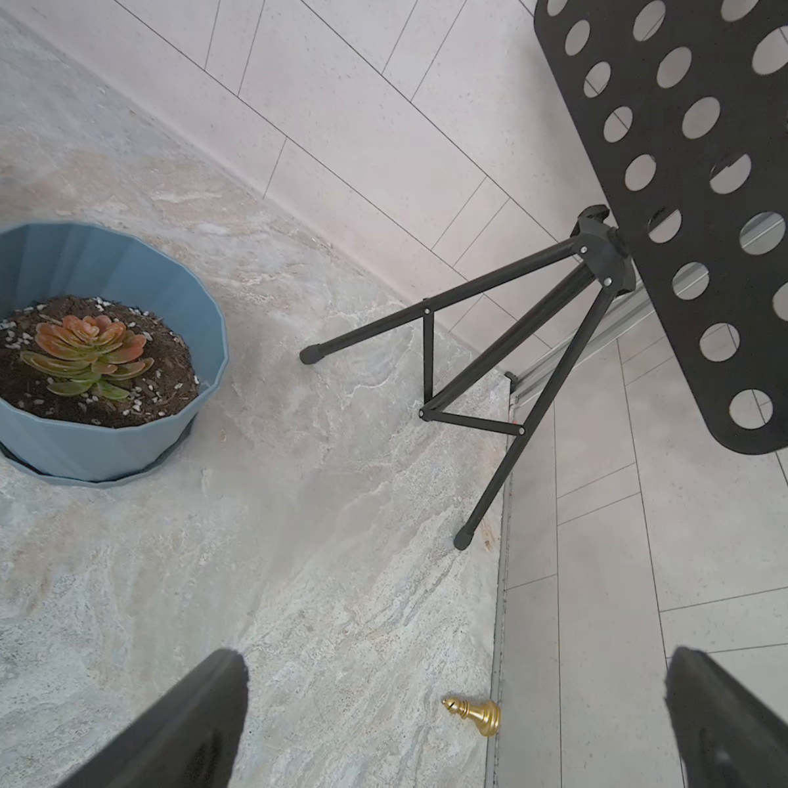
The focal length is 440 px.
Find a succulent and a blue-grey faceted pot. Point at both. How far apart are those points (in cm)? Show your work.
Succulent: at (94, 349), depth ≈ 29.0 cm
Blue-grey faceted pot: at (28, 264), depth ≈ 28.1 cm
Difference across the image ≈ 6.0 cm
Depth difference = 29.0 − 28.1 = 0.9 cm
Straight-line distance = √(difference across the image² + depth difference²) = √(6.0² + 0.9²) = 6.1 cm
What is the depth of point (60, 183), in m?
0.420
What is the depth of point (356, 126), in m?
0.508
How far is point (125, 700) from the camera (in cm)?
29.4
